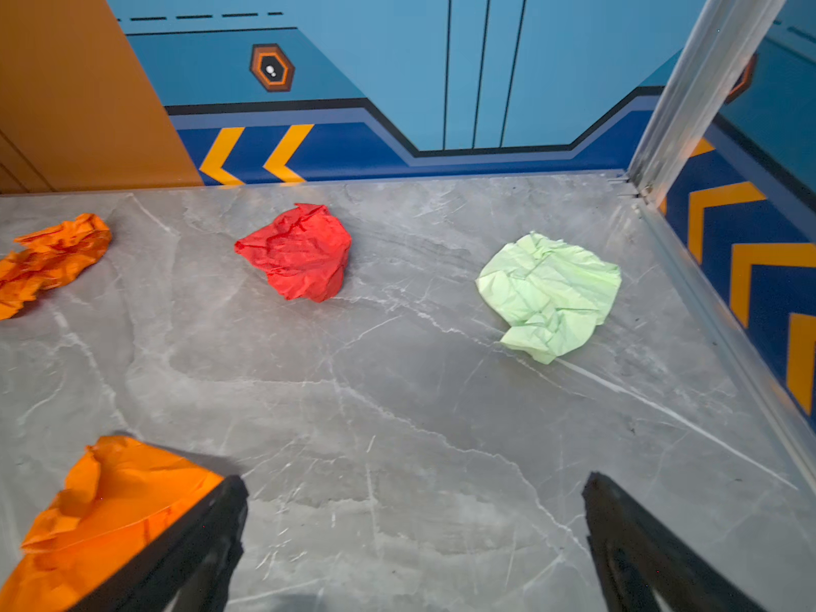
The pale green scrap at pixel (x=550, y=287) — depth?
roughly 299mm
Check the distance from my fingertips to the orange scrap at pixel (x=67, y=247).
roughly 437mm
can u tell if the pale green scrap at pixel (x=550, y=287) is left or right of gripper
right
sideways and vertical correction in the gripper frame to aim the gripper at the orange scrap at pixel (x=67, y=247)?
left: 343mm; down: 27mm
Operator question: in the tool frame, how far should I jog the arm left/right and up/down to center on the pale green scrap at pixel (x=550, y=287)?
right: 121mm; down: 41mm
